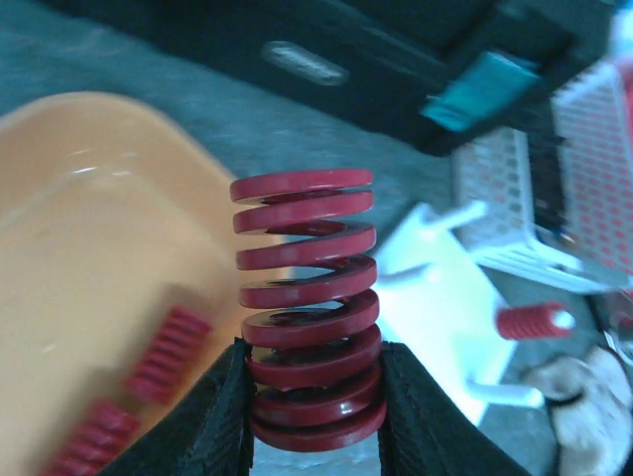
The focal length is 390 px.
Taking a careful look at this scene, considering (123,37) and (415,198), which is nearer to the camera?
(123,37)

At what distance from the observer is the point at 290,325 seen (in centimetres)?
8.2

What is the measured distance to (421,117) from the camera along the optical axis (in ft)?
1.18

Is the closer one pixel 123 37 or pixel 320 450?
pixel 320 450

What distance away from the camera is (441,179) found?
1.393 feet

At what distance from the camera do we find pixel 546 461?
365mm

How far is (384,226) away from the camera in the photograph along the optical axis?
1.203 ft

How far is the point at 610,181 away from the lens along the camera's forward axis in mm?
454

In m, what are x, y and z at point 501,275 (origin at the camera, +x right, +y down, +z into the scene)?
(0.201, 0.040, 0.420)

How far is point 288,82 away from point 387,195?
0.14 metres

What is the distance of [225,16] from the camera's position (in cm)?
27.0

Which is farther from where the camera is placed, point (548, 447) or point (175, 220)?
point (548, 447)

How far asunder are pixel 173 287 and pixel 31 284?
0.08 meters

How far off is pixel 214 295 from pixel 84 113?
0.446ft

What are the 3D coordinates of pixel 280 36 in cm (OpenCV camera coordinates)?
(-2.6, -14.5, 28.5)

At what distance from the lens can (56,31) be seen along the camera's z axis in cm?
28.8

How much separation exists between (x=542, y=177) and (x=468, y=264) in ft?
0.55

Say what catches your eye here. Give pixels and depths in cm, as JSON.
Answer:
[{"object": "large dark-red spring", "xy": [306, 300], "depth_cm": 8.2}, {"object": "orange tray", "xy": [85, 279], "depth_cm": 24.2}]
